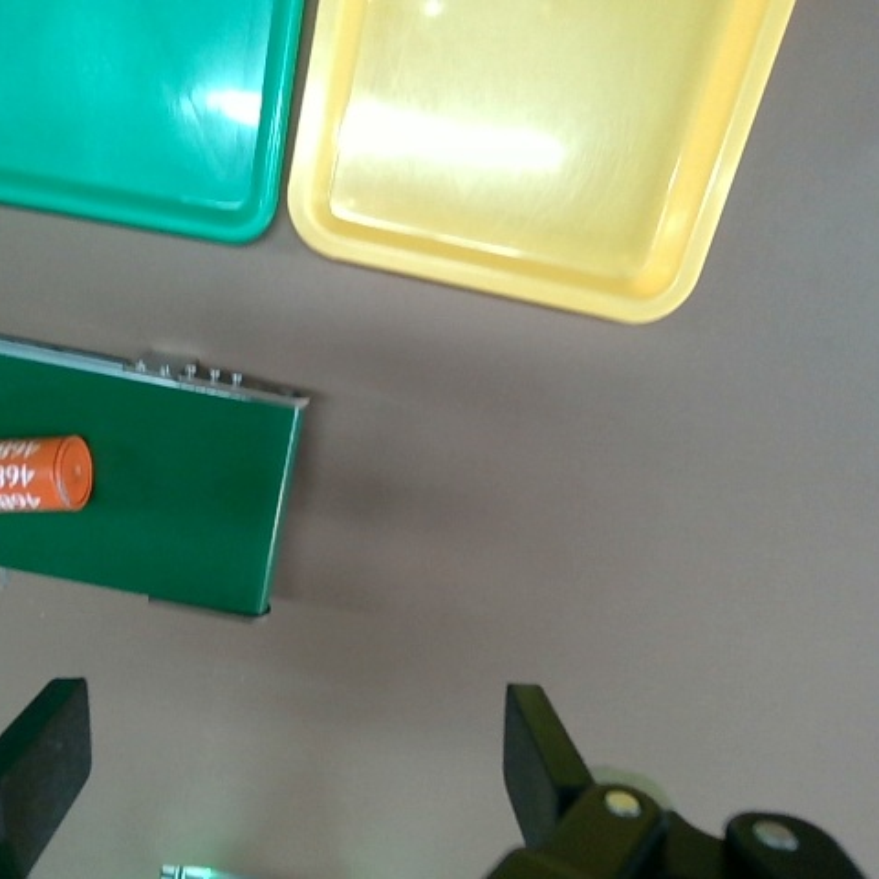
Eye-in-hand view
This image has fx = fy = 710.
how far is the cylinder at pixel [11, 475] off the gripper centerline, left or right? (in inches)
left: 7.6
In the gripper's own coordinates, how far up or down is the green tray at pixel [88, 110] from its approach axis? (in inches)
up: 9.4
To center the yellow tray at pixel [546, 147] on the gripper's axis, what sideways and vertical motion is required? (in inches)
right: 5.5 / up: 8.4
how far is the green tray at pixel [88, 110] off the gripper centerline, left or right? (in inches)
left: 6.1
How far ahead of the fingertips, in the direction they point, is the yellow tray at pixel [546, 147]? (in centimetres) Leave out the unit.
31.4
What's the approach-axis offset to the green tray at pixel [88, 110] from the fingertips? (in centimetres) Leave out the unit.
32.3
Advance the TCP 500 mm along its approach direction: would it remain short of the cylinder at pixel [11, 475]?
No
